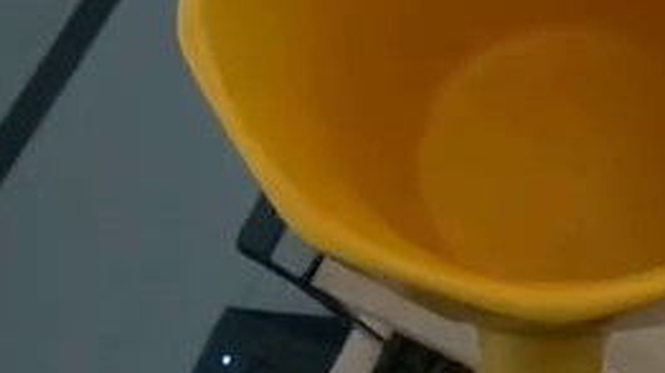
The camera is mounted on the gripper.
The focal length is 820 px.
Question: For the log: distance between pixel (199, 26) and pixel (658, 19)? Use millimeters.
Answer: Looks like 73 mm.

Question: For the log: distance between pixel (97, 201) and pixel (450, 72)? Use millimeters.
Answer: Looks like 1370 mm.

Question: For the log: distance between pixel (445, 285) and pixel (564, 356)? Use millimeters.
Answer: Looks like 23 mm.

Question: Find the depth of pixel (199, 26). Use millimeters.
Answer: Close to 93 mm.

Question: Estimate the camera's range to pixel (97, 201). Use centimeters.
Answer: 144.5 cm, roughly.

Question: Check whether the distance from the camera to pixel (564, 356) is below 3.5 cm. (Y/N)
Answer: N

